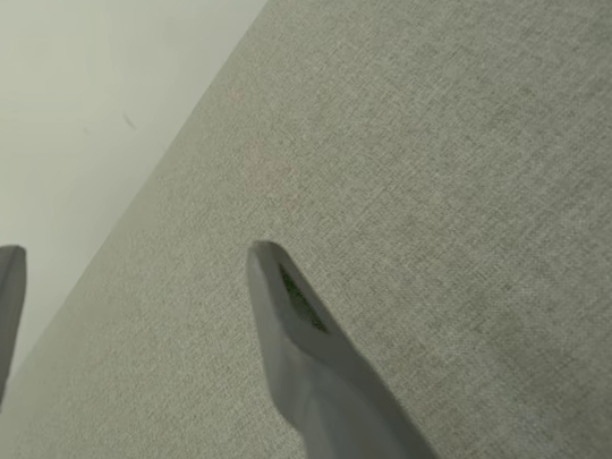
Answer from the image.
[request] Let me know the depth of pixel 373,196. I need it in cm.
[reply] 23.1
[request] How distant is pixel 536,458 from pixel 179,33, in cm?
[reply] 50.9
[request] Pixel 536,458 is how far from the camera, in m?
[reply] 0.157
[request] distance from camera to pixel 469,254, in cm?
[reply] 19.3
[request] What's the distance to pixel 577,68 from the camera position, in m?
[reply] 0.194
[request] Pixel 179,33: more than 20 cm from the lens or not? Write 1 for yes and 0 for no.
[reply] 1
